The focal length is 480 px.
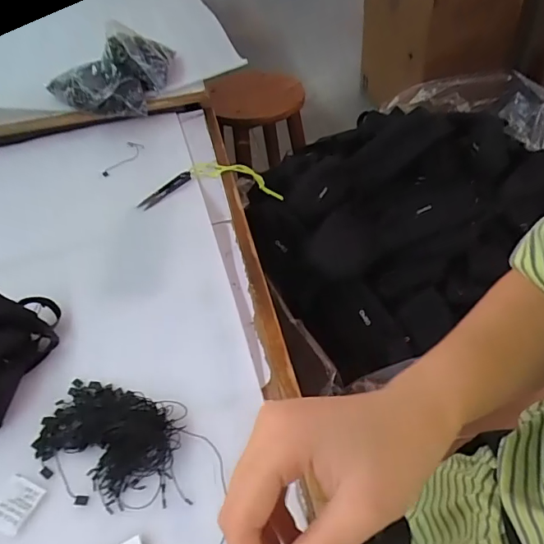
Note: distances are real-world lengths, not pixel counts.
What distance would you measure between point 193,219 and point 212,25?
2.440ft

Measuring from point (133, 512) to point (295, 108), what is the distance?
1092 mm

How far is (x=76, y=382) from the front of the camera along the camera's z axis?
46.5 cm

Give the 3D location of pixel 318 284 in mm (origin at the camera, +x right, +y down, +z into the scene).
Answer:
(72, 20, 738)

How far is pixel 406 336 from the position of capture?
758 mm

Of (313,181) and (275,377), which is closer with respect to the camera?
(275,377)

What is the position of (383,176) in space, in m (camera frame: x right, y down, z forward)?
(0.201, -0.173, 0.862)

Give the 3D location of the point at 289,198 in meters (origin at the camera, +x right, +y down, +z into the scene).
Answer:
(0.030, -0.125, 0.809)

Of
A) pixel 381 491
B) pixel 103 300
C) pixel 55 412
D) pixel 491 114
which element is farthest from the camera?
pixel 491 114

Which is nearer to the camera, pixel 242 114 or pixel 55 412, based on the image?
pixel 55 412

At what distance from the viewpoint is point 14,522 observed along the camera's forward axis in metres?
0.374

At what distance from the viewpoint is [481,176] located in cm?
96.5

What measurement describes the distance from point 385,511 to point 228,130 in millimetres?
1111

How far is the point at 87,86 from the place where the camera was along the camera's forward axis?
74.4 cm

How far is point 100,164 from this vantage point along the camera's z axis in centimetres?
75.5

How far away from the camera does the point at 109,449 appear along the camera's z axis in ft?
1.341

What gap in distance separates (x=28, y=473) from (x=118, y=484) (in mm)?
84

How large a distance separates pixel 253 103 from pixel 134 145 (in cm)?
45.6

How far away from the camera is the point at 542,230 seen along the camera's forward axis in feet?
1.070

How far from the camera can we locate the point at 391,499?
0.203 meters

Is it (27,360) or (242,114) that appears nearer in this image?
(27,360)

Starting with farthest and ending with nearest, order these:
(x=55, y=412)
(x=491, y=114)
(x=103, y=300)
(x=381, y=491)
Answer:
(x=491, y=114)
(x=103, y=300)
(x=55, y=412)
(x=381, y=491)

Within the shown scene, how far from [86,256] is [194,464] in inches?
11.65
